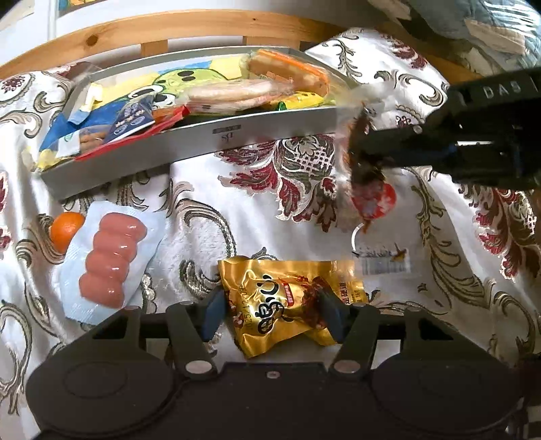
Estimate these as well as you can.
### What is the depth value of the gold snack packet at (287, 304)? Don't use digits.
thirteen centimetres

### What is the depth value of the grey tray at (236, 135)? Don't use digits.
twenty centimetres

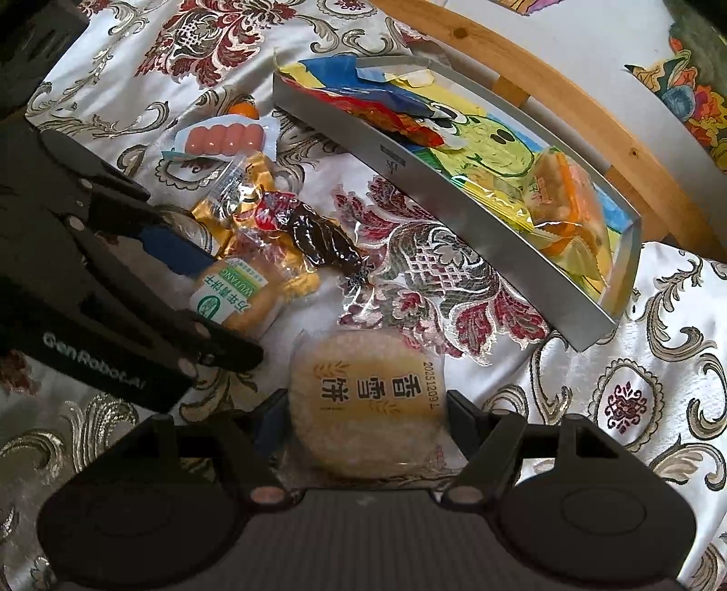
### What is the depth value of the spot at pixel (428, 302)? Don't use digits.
twenty centimetres

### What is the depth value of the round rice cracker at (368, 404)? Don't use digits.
thirteen centimetres

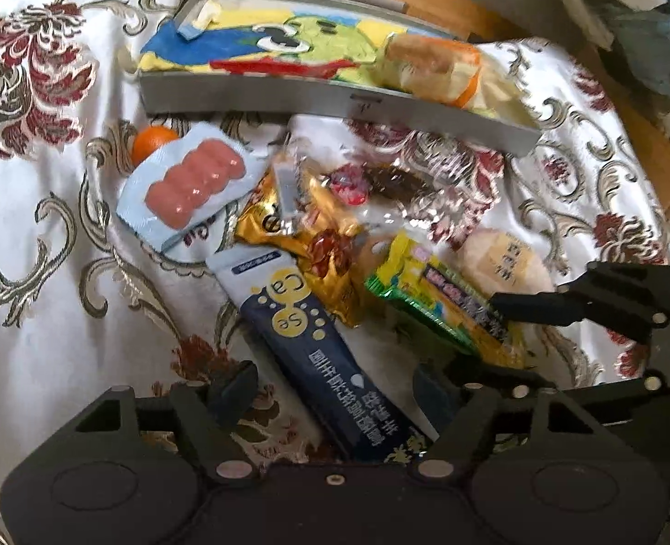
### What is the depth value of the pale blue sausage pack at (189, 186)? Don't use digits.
seventeen centimetres

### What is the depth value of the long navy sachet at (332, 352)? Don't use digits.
fifteen centimetres

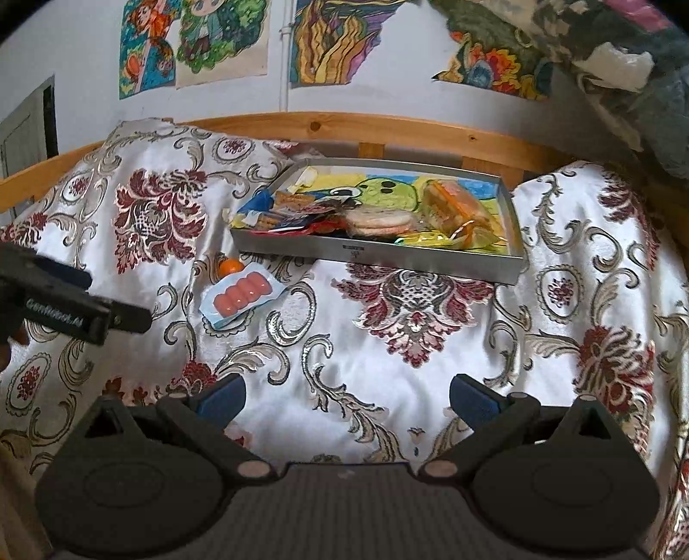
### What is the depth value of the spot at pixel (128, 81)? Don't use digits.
fifty-seven centimetres

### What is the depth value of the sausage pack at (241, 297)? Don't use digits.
thirty-two centimetres

